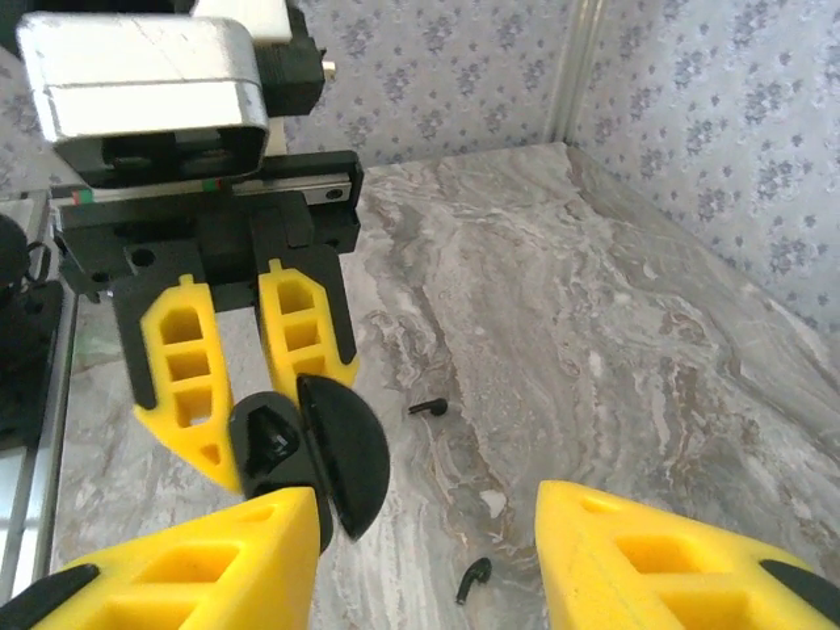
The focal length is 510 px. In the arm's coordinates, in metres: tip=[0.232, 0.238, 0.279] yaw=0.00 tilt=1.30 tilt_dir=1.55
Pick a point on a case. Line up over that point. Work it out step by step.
Case: at (269, 446)
Where the gripper would land: below the picture
Gap right in the picture ≈ -0.042 m
Gap up in the picture ≈ 0.039 m
Picture right, in the arm's axes = (cos(yaw), sin(yaw)) = (cos(0.00), sin(0.00)) = (1.000, 0.000)
Picture up, in the arm's axes = (-sin(yaw), cos(yaw)) = (0.000, 1.000)
Move = gap right * picture right + gap up * picture up = -0.042 * (1.000, 0.000) + 0.039 * (0.000, 1.000) = (-0.042, 0.039) m
Goal = tip + move = (0.232, 0.238) + (-0.042, 0.039) = (0.190, 0.277) m
Length of the move = sqrt((-0.042)^2 + 0.039^2) = 0.057 m
Lined up before the move (within 0.02 m)? 0.057 >= 0.02, so no
